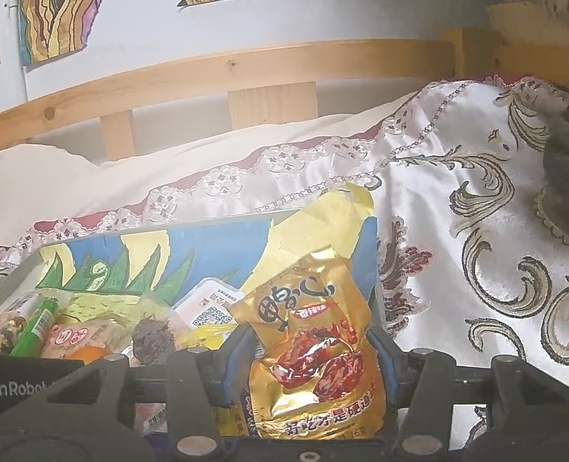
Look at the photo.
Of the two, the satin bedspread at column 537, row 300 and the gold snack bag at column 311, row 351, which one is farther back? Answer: satin bedspread
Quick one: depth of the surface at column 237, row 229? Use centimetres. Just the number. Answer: 31.3
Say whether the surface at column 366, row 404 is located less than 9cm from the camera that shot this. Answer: No
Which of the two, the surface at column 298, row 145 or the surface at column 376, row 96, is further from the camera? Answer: surface at column 376, row 96
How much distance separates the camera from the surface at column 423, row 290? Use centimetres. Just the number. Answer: 21.7
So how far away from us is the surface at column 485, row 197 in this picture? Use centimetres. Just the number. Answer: 24.4
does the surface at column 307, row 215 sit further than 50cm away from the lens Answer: No
